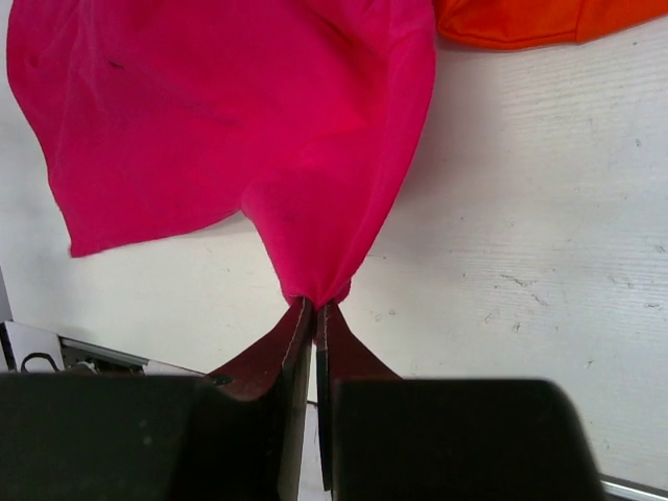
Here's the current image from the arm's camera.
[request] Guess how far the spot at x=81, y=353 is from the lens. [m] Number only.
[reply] 0.653
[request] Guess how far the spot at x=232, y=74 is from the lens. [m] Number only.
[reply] 0.354
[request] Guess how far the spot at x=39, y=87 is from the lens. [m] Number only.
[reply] 0.538
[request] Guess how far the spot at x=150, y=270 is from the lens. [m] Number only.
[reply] 0.516
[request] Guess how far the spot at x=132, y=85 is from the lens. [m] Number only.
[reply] 0.409
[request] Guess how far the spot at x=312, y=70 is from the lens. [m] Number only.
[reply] 0.322
